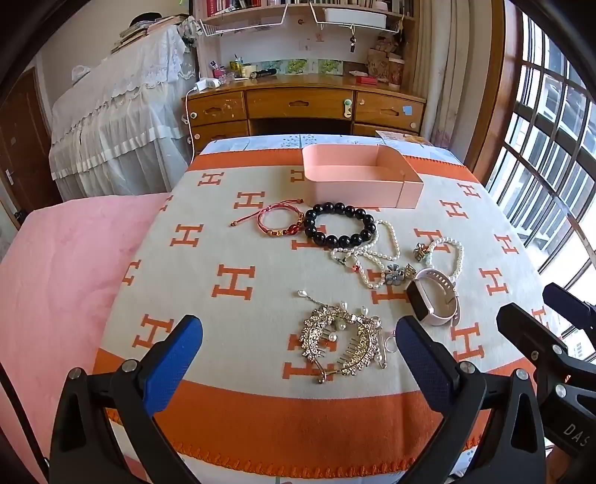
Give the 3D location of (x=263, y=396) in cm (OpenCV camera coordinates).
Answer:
(-2.9, 12.7, 17.2)

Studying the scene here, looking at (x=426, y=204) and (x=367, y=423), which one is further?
(x=426, y=204)

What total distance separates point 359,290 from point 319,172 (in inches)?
9.43

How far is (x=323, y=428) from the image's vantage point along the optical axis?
0.15 metres

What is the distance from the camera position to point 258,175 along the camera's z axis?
0.39 m

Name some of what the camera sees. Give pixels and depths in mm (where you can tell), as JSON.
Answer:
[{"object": "red cord bracelet", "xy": [278, 220]}, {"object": "wooden desk", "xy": [306, 104], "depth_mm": 881}, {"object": "pink blanket", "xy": [56, 283]}, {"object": "black bead bracelet", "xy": [339, 225]}, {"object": "pink open box", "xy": [358, 179]}, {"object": "pink watch", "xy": [434, 298]}]

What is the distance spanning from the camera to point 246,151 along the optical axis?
0.47 m

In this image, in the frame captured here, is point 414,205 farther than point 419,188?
Yes

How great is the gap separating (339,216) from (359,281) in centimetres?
10.8

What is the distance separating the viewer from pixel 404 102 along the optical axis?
0.79 meters

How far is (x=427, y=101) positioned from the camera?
0.75m

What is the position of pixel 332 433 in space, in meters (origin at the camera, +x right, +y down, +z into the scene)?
(0.030, 0.153, 0.147)

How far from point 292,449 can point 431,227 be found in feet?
1.08

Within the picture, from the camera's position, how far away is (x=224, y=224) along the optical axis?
31.3 centimetres

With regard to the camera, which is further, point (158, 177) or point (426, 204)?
point (158, 177)

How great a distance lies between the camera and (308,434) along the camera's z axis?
14.8 centimetres

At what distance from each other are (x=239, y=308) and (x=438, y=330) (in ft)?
0.70

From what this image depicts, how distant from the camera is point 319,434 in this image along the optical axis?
148 millimetres
